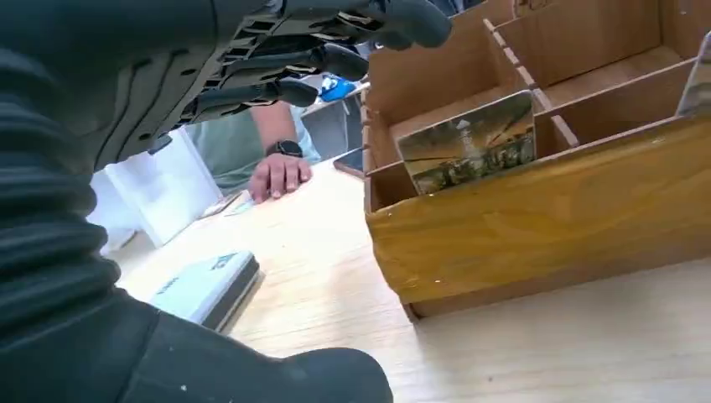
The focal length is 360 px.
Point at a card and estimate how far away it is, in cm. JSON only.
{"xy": [468, 145], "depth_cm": 14.7}
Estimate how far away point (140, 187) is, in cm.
55.8
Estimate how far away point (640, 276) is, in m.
0.165
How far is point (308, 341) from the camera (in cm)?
21.9
